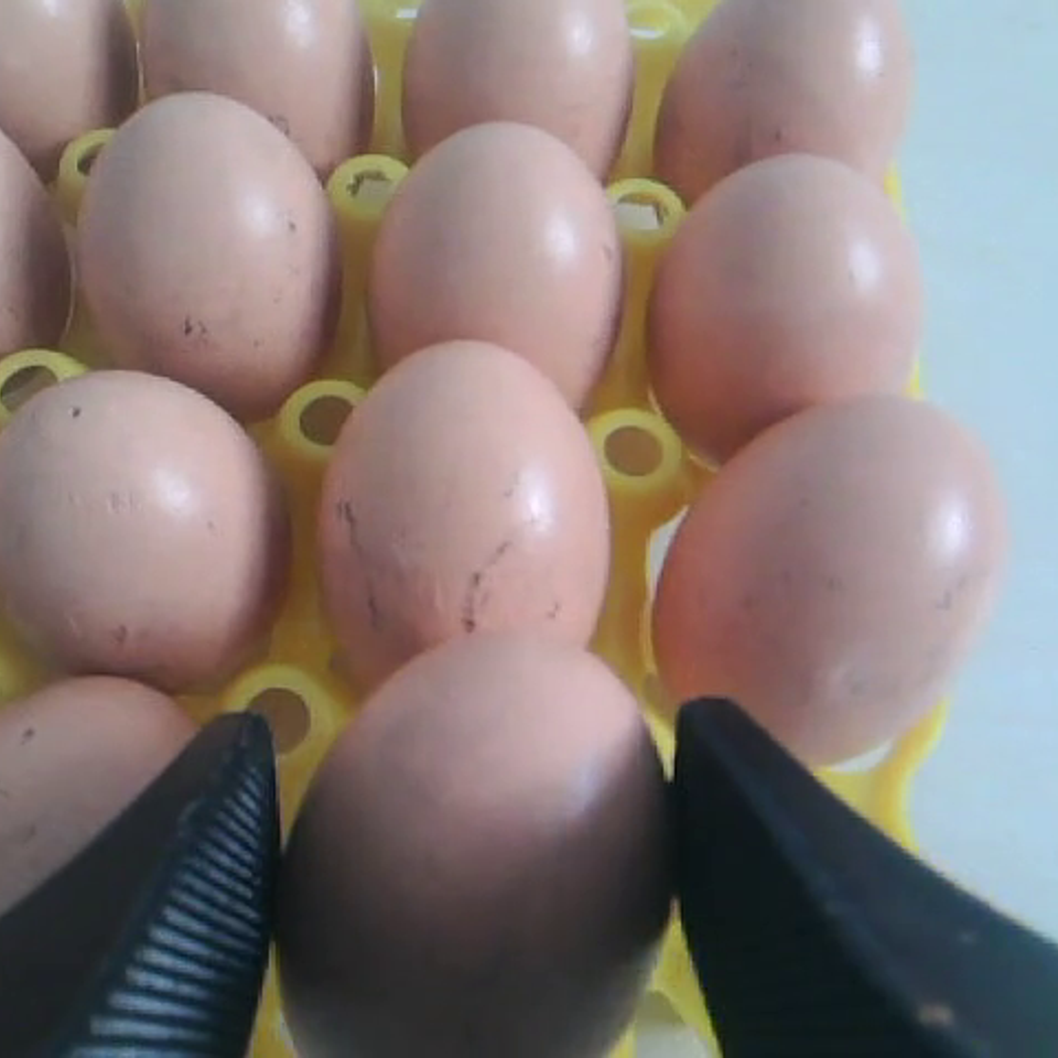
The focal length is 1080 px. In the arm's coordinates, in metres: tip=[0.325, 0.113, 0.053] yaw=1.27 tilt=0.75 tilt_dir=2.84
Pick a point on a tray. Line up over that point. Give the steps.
Tray: pixel (316, 419)
Where the gripper would land: (471, 791)
Gap right in the image ≈ -0.024 m
Gap up in the image ≈ 0.060 m
Image right, in the arm's axes = (cos(yaw), sin(yaw)) = (cos(1.27), sin(1.27)) = (0.296, 0.955)
Image up, in the arm's axes = (-sin(yaw), cos(yaw)) = (-0.955, 0.296)
Move = gap right * image right + gap up * image up = -0.024 * (0.296, 0.955) + 0.060 * (-0.955, 0.296) = (-0.064, -0.005) m
New position = tip + move = (0.325, 0.113) + (-0.064, -0.005) = (0.261, 0.108) m
Length of the move = sqrt((-0.064)^2 + (-0.005)^2) = 0.064 m
Lined up already (within 0.02 m)? 0.064 >= 0.02, so no
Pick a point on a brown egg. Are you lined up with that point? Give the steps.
Brown egg: pixel (474, 880)
Where the gripper would land: (471, 791)
Gap right in the image ≈ -0.001 m
Gap up in the image ≈ -0.011 m
Image right, in the arm's axes = (cos(yaw), sin(yaw)) = (cos(1.27), sin(1.27)) = (0.296, 0.955)
Image up, in the arm's axes = (-sin(yaw), cos(yaw)) = (-0.955, 0.296)
Move = gap right * image right + gap up * image up = -0.001 * (0.296, 0.955) + (-0.011) * (-0.955, 0.296) = (0.010, -0.004) m
New position = tip + move = (0.325, 0.113) + (0.010, -0.004) = (0.335, 0.109) m
Length of the move = sqrt(0.010^2 + (-0.004)^2) = 0.011 m
Lined up (within 0.02 m)? 0.011 < 0.02, so yes
